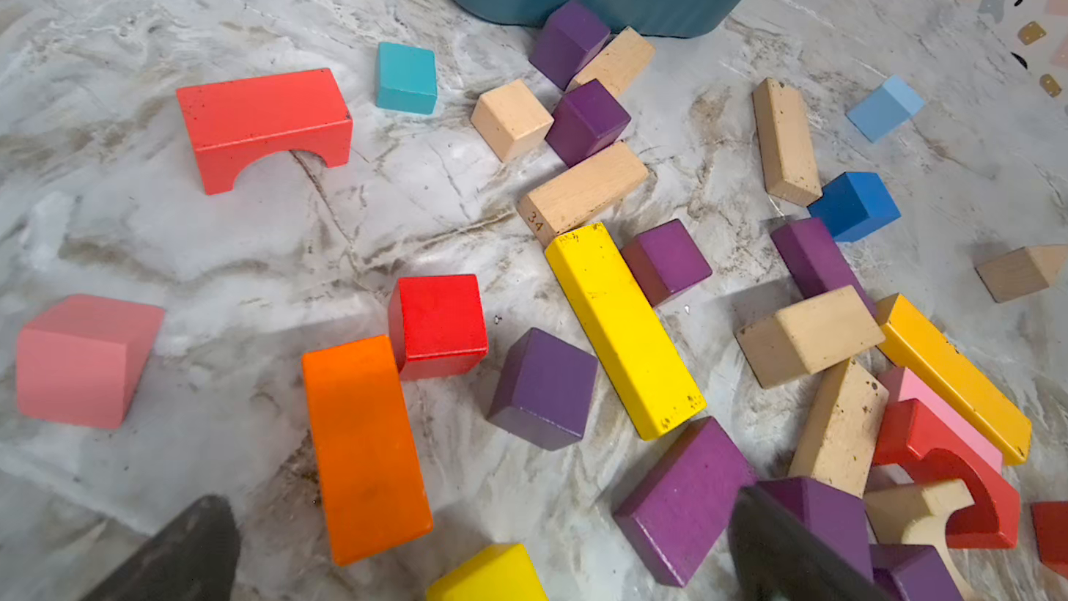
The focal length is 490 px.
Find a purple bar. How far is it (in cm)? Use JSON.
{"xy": [675, 514], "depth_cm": 18.4}
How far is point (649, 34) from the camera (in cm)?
32.1
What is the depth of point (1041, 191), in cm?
41.5
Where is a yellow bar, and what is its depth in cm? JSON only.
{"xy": [655, 386], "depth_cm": 20.4}
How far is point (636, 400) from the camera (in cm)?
20.1
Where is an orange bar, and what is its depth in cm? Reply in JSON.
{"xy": [362, 434], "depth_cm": 15.1}
